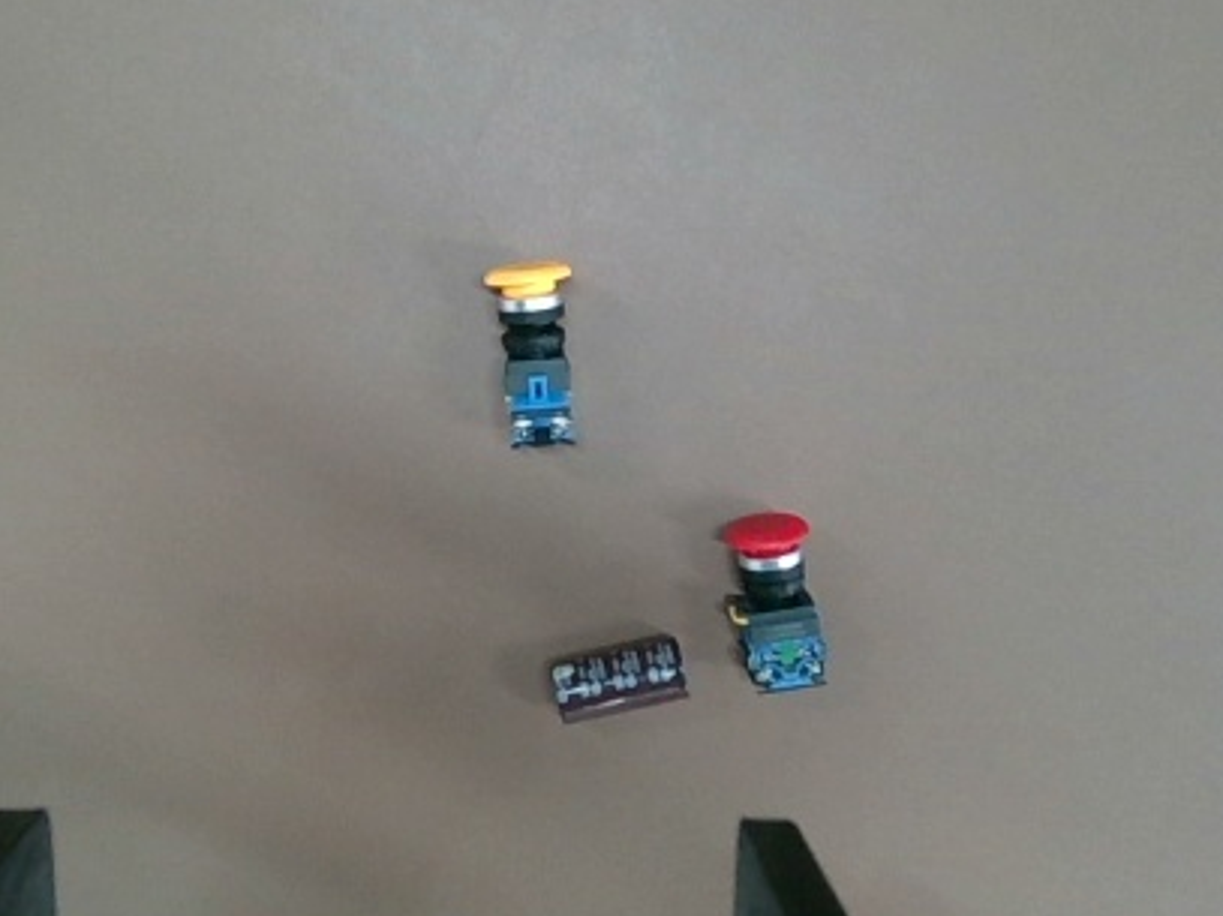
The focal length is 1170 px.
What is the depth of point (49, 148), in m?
0.542
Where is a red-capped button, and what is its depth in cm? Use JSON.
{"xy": [773, 596], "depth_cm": 53.7}
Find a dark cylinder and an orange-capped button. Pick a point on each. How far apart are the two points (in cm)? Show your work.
Dark cylinder: at (620, 677), depth ≈ 54.0 cm
Orange-capped button: at (533, 349), depth ≈ 51.8 cm
Gap in the image plane ≈ 15.6 cm
Depth gap = 54.0 - 51.8 = 2.2 cm
Straight-line distance = √(gap in the image plane² + depth gap²) = √(15.6² + 2.2²) = 15.8 cm
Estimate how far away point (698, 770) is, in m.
0.572
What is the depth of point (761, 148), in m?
0.529
